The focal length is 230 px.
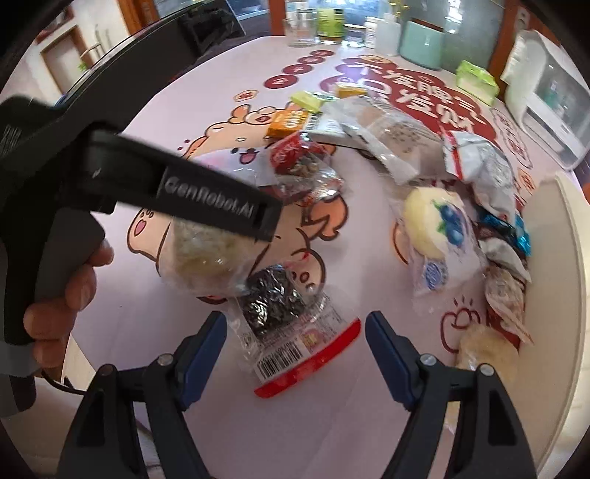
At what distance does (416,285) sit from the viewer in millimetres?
138

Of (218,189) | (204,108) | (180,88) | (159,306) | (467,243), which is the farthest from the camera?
(180,88)

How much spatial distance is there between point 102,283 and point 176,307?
0.11 m

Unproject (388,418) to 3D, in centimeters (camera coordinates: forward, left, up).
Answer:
(11.8, -6.6, -11.7)

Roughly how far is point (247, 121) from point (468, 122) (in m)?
0.35

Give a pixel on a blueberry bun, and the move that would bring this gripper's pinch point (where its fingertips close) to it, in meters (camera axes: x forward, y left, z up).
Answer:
(438, 221), offset (0.006, -0.100, 0.059)

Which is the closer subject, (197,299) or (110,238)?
(197,299)

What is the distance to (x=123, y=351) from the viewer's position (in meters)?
0.14

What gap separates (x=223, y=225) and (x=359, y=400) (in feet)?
0.46

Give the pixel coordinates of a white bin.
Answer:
(552, 258)

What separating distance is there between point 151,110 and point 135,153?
1.439ft

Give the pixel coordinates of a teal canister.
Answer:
[422,44]

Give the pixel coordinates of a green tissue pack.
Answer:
(476, 79)

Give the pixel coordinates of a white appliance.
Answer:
(545, 95)

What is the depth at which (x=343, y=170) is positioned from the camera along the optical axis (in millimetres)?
201

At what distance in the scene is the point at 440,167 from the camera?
0.507 ft

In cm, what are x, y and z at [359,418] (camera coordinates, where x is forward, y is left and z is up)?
(12.1, -4.4, -11.4)

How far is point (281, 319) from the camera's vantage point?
0.14 m

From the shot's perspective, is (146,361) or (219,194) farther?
(146,361)

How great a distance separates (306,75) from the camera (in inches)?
11.71

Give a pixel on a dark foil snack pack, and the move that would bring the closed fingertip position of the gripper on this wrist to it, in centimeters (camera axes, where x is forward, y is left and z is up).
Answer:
(272, 298), offset (1.0, 1.6, 0.9)

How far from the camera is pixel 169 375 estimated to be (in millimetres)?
65

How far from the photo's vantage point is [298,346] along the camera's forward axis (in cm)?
14.4
